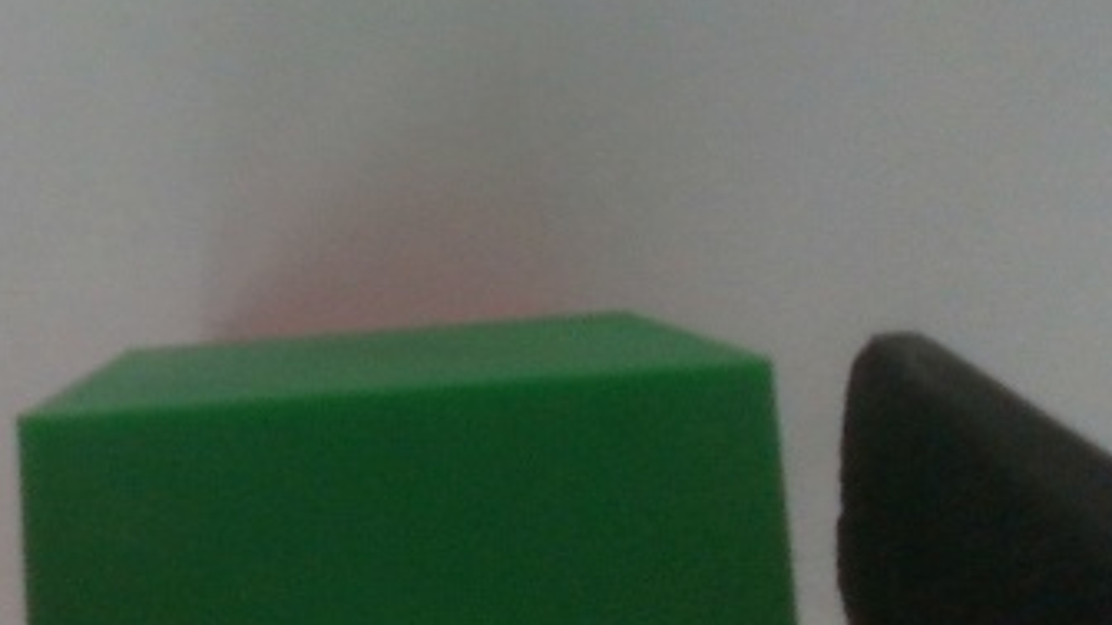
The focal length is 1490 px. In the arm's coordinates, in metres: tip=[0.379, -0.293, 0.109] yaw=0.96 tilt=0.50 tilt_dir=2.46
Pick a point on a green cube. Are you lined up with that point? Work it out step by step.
Green cube: pixel (464, 504)
Going straight down, the gripper lands at: (420, 456)
Error right in the picture ≈ 0.003 m
Error up in the picture ≈ -0.002 m
Picture right, in the arm's axes = (cos(yaw), sin(yaw)) = (cos(0.96), sin(0.96)) = (0.574, 0.819)
Picture up, in the arm's axes = (-sin(yaw), cos(yaw)) = (-0.819, 0.574)
Move = error right × picture right + error up × picture up = 0.003 × (0.574, 0.819) + (-0.002) × (-0.819, 0.574) = (0.003, 0.001) m
Goal = tip + move = (0.379, -0.293) + (0.003, 0.001) = (0.382, -0.292) m
Length of the move = √(0.003² + 0.001²) = 0.003 m
Lined up (within 0.02 m)? 0.003 < 0.02, so yes
